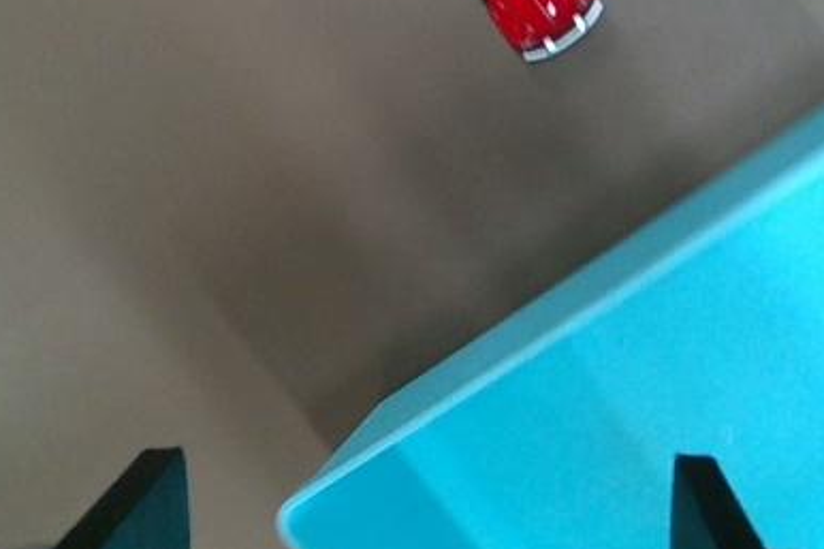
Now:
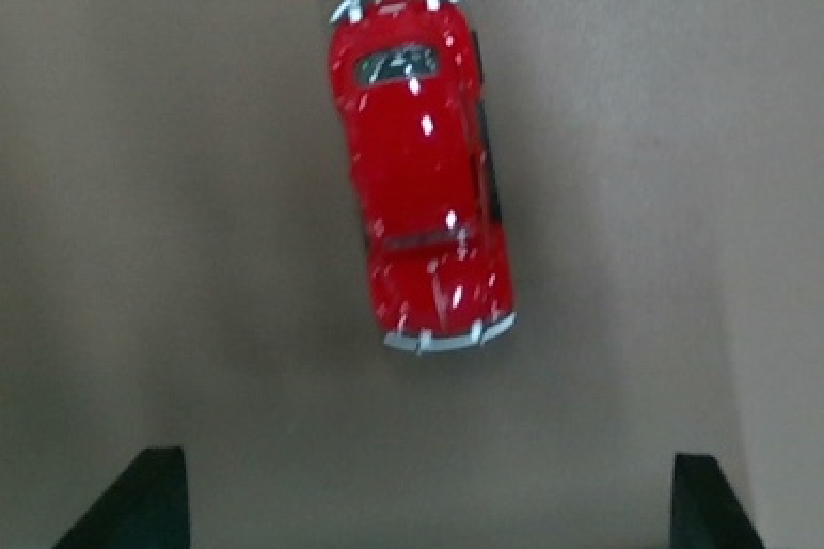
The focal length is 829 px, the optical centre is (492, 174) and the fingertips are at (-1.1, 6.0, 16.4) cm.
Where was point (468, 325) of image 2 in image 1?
[571, 20]
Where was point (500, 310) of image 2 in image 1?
out of view
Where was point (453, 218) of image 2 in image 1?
out of view
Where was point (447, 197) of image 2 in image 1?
out of view
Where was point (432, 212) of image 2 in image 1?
out of view
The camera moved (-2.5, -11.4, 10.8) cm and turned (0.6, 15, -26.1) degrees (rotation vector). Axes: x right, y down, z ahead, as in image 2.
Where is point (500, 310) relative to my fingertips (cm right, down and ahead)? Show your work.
In image 1: out of view, so can't triangulate
Depth ≈ 26.0 cm
Right of the camera = (x − centre x) × depth / focal length = (500 − 492) × 26.0 / 829 = 0.3 cm
Down from the camera = (y − centre y) × depth / focal length = (310 − 174) × 26.0 / 829 = 4.3 cm
From the fingertips = (right, down, depth) − fingertips = (0.3, 4.3, 26.0) − (-1.1, 6.0, 16.4) = (1.4, -1.7, 9.6) cm
If I closed now, would that point be between the fingertips? no
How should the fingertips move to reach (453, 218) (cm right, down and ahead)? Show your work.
In image 1: out of view, so can't triangulate
Depth ≈ 24.3 cm
Right of the camera = (x − centre x) × depth / focal length = (453 − 492) × 24.3 / 829 = -1.1 cm
Down from the camera = (y − centre y) × depth / focal length = (218 − 174) × 24.3 / 829 = 1.3 cm
From the fingertips = (right, down, depth) − fingertips = (-1.1, 1.3, 24.3) − (-1.1, 6.0, 16.4) = (0.0, -4.7, 7.9) cm
If I closed now, would that point be between the fingertips? no
